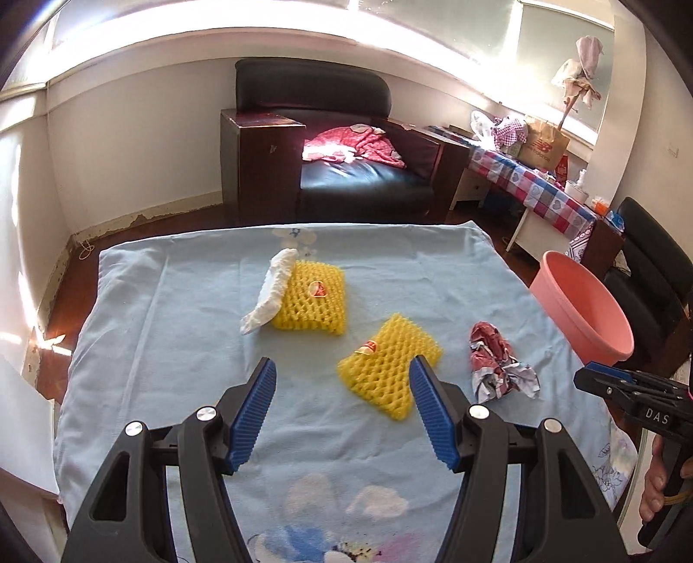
### Tell me how far into the scene the surface at column 402, row 177 sits, measured from the camera. Answer in cm.
94.2cm

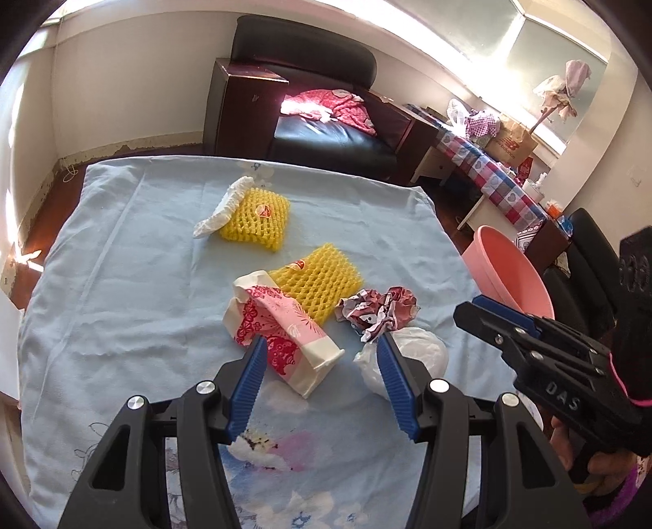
### Tell me how far into the scene the surface at column 200, row 364 sits, measured from the camera. Answer in cm.
15.3cm

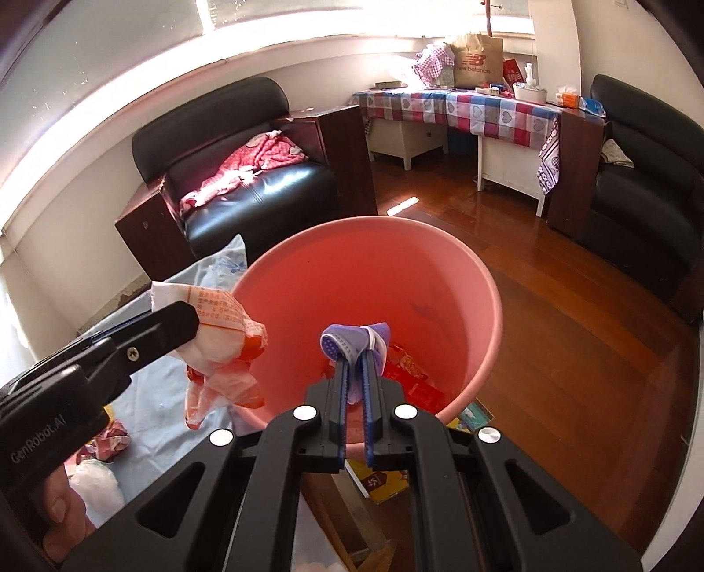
### Tell me how far into the scene the surface at column 211, row 207 sits, measured from the camera. Answer in cm.
84.6cm

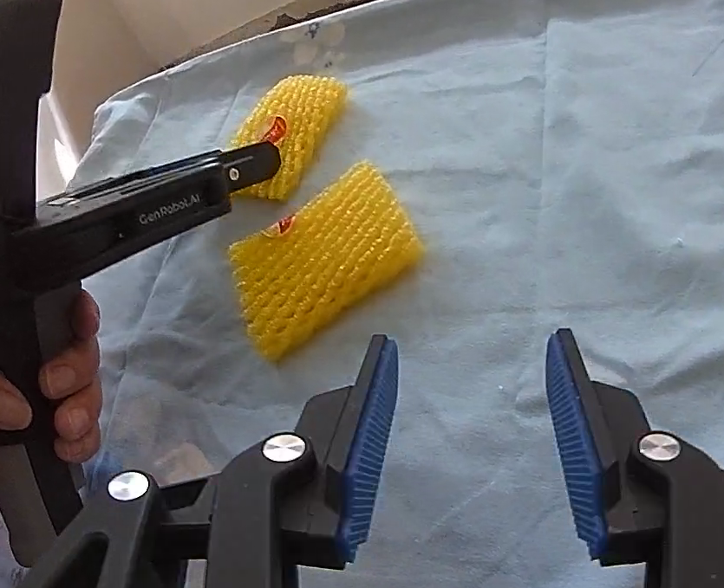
### Tell me how far into the scene the surface at column 156, row 145 sits, measured from the camera. Answer in cm.
36.1cm

